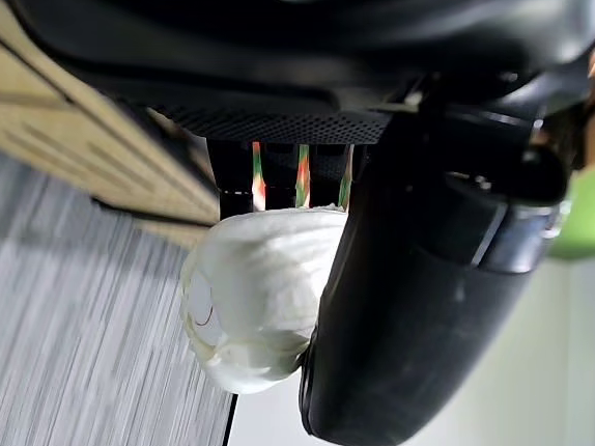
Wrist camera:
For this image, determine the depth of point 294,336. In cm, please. 9.4
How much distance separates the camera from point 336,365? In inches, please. 2.5
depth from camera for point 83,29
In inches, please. 1.9
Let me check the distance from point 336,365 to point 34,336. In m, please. 1.146
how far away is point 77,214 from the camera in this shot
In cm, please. 98.4
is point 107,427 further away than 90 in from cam nope
